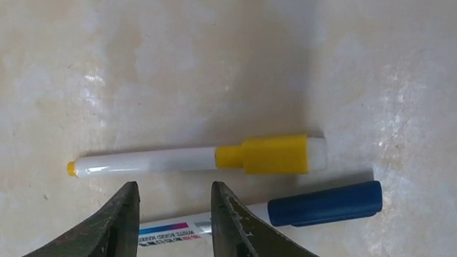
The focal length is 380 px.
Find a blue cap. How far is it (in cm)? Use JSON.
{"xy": [351, 202], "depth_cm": 13.8}
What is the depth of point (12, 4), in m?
0.17
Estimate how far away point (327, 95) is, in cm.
14.1
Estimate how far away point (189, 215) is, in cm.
16.9
